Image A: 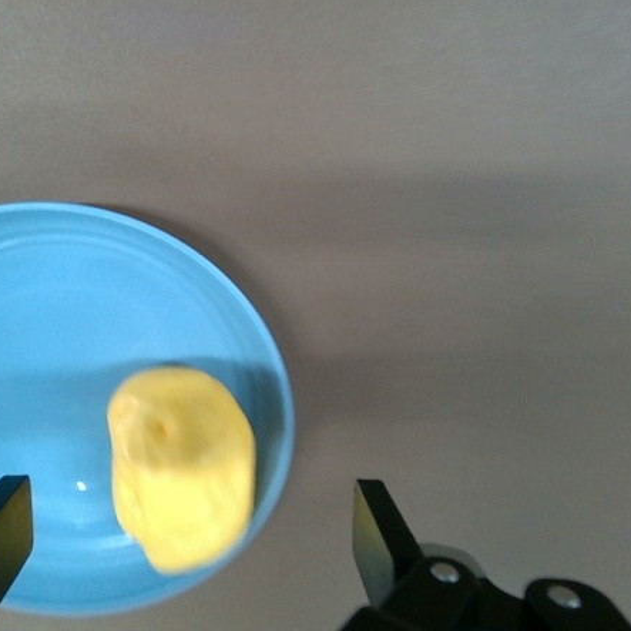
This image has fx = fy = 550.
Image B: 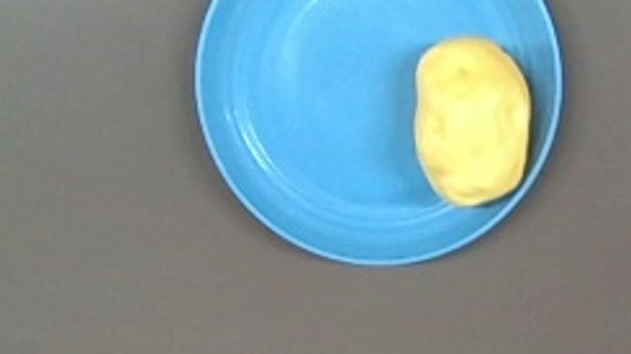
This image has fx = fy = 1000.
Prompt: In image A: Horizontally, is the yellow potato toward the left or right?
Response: left

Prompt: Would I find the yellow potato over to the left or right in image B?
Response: right

